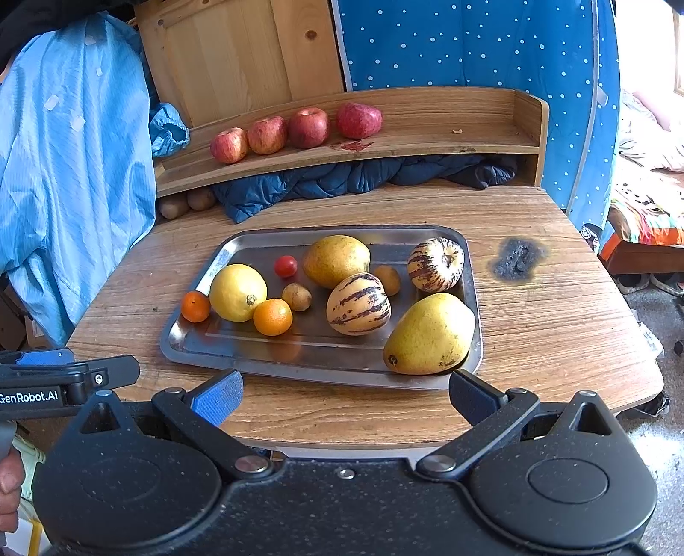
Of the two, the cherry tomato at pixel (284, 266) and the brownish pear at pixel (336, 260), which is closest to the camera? brownish pear
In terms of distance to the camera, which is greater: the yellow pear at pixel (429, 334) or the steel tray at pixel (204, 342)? steel tray
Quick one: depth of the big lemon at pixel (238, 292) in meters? 0.278
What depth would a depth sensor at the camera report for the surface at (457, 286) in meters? 0.288
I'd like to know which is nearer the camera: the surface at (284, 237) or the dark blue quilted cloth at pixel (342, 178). surface at (284, 237)
